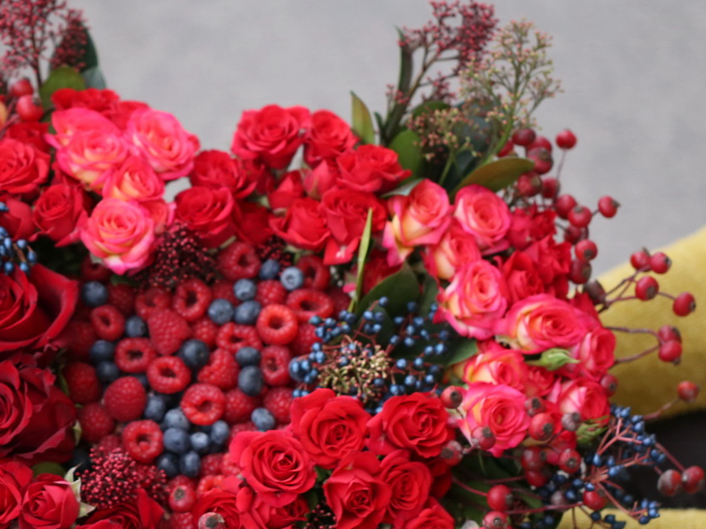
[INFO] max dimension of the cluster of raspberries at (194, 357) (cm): 14.3
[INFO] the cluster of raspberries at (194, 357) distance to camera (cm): 89.9
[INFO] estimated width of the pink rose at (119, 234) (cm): 3.7
